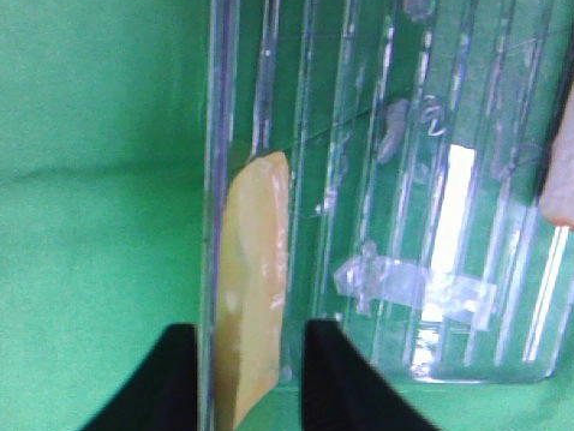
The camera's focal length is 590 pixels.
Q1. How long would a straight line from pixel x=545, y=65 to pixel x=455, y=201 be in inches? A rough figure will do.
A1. 2 inches or so.

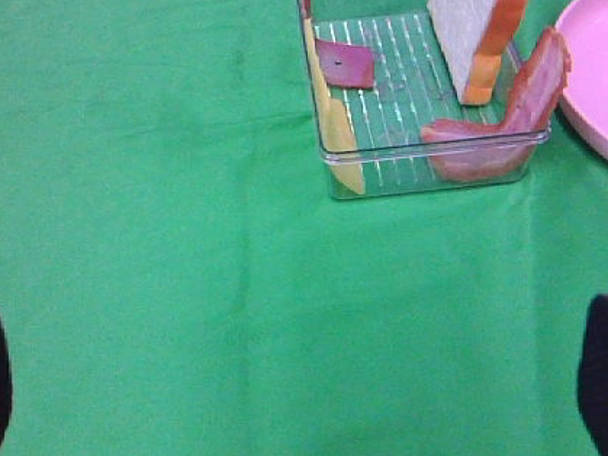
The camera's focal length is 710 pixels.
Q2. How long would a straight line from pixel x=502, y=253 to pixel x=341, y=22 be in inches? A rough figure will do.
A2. 9 inches or so.

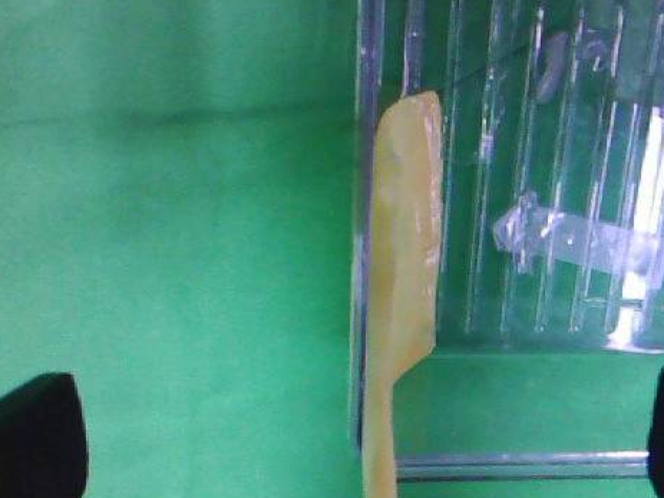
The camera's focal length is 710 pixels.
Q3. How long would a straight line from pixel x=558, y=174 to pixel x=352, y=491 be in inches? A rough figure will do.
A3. 5 inches or so.

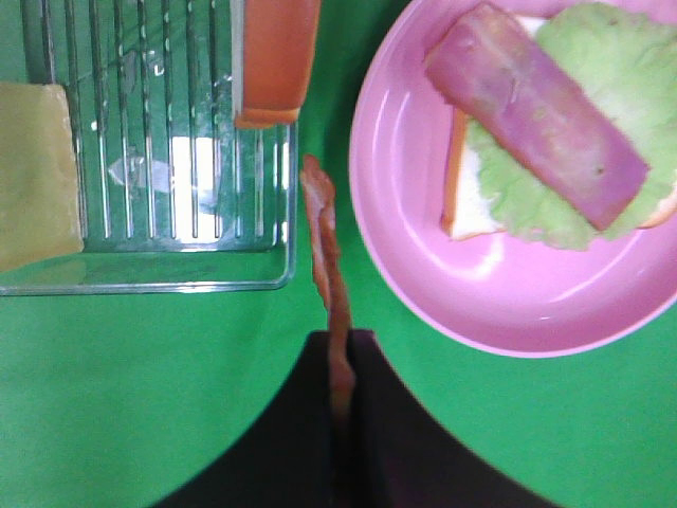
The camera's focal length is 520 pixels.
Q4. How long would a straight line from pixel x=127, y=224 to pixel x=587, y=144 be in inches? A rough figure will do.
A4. 9 inches or so.

